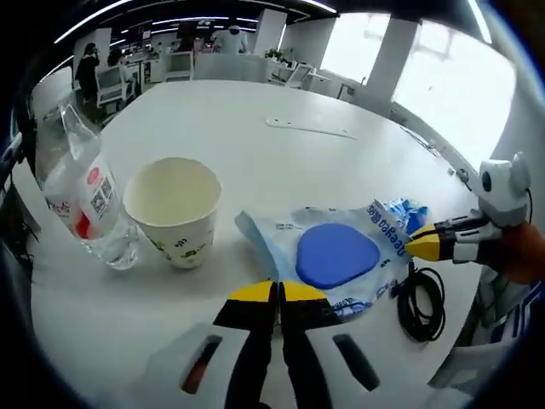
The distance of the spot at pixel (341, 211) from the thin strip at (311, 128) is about three hundred millimetres.
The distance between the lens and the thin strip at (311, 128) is four hundred forty millimetres.
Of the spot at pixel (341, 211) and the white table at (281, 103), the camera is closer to the spot at pixel (341, 211).
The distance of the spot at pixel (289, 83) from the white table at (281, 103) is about one thousand nine hundred thirty-three millimetres.
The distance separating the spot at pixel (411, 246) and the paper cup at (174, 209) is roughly two hundred forty-one millimetres.
